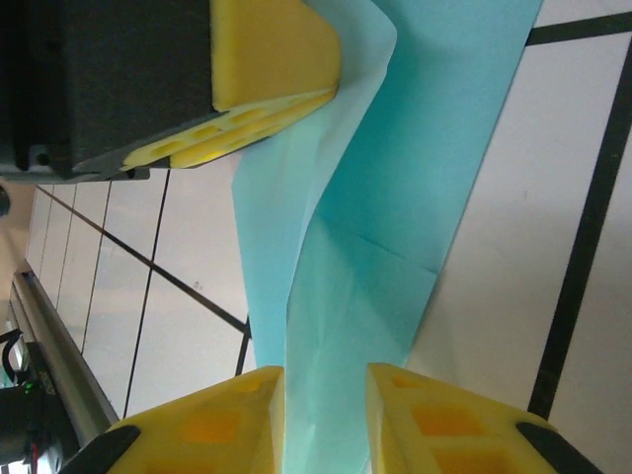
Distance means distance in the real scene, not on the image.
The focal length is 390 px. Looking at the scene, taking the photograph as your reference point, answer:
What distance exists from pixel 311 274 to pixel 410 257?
0.04 metres

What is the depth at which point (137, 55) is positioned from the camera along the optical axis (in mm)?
82

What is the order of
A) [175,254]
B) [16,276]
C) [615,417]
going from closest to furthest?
1. [615,417]
2. [175,254]
3. [16,276]

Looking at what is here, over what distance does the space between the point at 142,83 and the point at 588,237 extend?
0.10 meters

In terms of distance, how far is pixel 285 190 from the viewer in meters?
0.14

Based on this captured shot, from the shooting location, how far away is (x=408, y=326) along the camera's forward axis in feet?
0.34

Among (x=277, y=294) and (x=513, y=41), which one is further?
(x=277, y=294)

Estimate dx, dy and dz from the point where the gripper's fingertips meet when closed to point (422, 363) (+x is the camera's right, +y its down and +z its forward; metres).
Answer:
(0.025, -0.003, 0.005)

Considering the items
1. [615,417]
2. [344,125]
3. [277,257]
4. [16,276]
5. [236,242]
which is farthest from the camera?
[16,276]

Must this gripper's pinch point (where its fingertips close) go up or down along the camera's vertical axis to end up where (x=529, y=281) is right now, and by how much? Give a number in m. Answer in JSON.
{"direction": "up", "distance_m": 0.026}

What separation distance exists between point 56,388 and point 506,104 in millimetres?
407

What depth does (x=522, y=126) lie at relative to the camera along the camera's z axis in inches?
3.40

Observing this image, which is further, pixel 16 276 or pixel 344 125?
pixel 16 276

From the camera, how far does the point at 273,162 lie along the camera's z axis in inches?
5.87

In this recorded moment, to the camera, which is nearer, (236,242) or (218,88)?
(218,88)

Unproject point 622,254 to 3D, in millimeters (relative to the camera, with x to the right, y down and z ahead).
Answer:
(57, 2, 72)

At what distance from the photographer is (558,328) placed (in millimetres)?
78

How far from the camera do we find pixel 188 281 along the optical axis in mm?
190

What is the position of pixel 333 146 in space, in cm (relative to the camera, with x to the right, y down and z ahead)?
(0.6, -3.0, 12.5)

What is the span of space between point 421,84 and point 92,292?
292 millimetres

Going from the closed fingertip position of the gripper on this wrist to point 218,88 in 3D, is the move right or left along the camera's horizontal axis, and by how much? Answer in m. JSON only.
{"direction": "left", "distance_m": 0.023}

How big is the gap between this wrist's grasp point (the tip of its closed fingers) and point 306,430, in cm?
3.7

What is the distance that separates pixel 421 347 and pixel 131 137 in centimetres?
8.5

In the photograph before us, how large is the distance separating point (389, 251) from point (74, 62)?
0.09 m

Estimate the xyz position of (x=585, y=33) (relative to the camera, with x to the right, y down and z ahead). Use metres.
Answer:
(0.055, -0.043, 0.079)

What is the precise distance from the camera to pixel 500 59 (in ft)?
0.30

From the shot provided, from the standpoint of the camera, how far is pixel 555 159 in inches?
3.19
